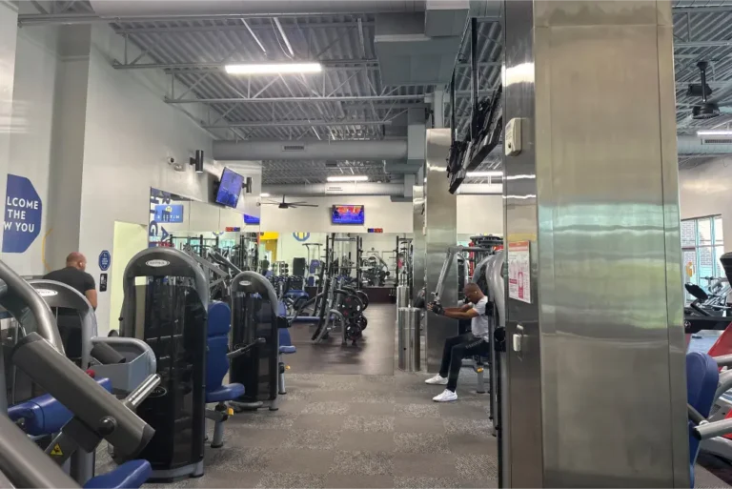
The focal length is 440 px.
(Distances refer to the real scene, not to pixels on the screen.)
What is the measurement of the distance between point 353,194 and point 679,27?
12539mm

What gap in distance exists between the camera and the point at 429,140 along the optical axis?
673 centimetres

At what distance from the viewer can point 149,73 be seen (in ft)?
26.1

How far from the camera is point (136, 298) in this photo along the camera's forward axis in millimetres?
3180

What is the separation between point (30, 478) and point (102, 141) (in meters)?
7.17

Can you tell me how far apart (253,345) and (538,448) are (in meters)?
3.40

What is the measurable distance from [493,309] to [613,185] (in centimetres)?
218

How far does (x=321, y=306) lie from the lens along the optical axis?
351 inches

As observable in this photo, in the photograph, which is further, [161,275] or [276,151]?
[276,151]

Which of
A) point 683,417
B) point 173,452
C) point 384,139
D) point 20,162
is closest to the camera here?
point 683,417

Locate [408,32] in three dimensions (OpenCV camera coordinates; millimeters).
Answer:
(503, -2508, 5219)

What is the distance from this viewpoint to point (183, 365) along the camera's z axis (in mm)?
3119

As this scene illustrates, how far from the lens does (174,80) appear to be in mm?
8867

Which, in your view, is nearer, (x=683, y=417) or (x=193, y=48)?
(x=683, y=417)

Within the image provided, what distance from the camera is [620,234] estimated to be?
1515 millimetres

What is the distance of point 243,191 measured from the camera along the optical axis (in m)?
12.8

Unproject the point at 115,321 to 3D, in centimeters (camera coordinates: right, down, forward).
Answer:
(-395, 122, 696)

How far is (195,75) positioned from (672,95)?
355 inches

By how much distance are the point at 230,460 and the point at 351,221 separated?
14600 millimetres

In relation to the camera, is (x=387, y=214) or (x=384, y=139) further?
(x=387, y=214)

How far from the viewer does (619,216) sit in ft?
4.99

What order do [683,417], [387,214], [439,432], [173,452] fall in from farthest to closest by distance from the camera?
1. [387,214]
2. [439,432]
3. [173,452]
4. [683,417]

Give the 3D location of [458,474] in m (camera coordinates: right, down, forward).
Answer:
(0.67, 1.66, 3.18)
